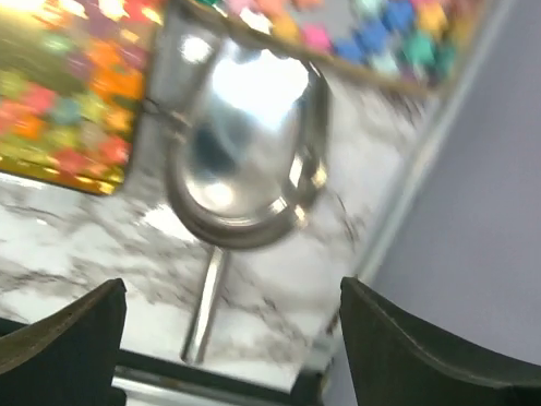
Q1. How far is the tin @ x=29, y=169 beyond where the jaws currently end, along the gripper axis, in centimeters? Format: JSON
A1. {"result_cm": 14.9}

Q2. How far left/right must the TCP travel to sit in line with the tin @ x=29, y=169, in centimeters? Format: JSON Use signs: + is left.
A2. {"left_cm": 14.9}

